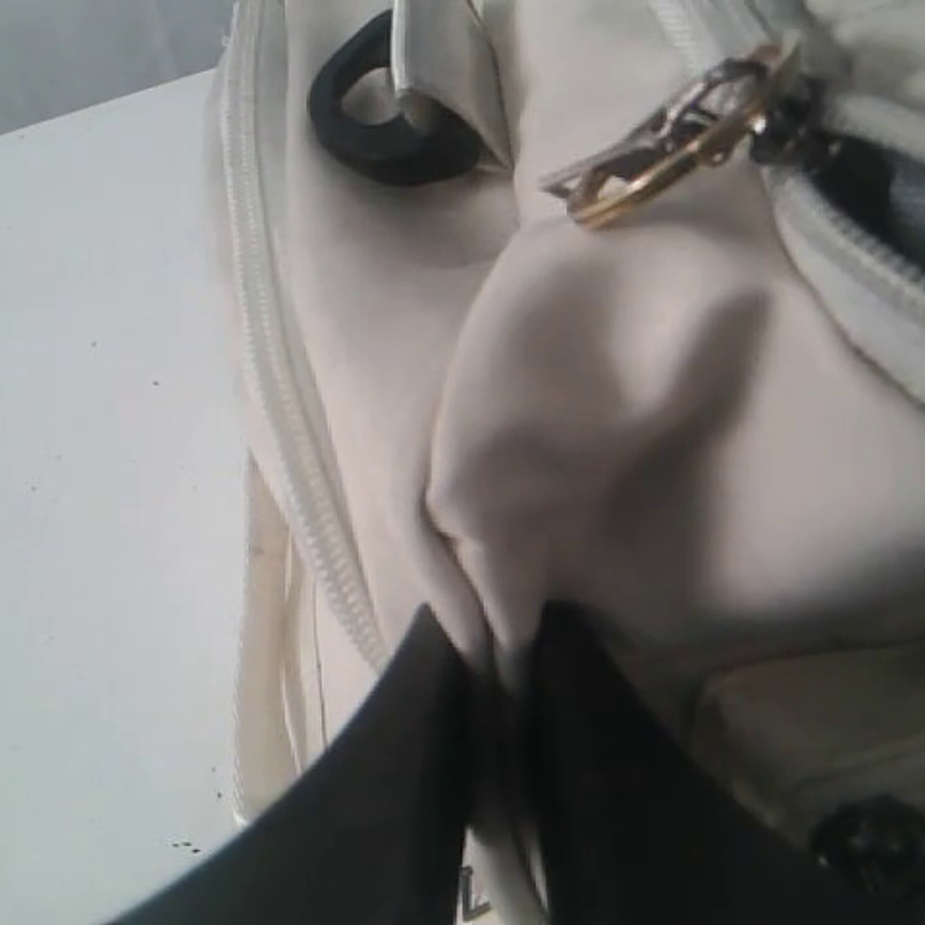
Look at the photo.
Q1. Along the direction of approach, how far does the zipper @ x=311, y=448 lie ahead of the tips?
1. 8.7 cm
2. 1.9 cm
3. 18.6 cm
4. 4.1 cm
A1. 2. 1.9 cm

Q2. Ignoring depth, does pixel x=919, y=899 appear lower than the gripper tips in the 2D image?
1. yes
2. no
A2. 1. yes

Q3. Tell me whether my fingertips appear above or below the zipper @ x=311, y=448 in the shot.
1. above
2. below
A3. 2. below

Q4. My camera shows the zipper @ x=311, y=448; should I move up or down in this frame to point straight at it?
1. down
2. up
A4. 2. up

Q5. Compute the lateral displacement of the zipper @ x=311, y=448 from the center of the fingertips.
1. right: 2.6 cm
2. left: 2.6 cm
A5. 2. left: 2.6 cm

